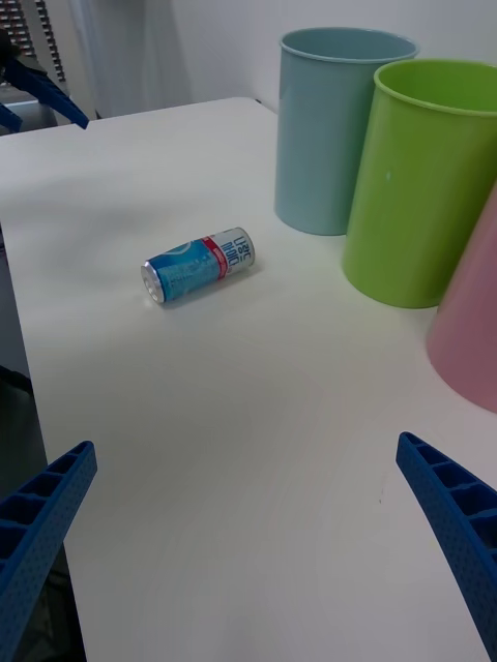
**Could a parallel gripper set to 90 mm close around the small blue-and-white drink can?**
Yes

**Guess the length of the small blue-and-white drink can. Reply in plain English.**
I'd say 139 mm.

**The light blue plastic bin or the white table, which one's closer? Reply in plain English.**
The white table is nearer.

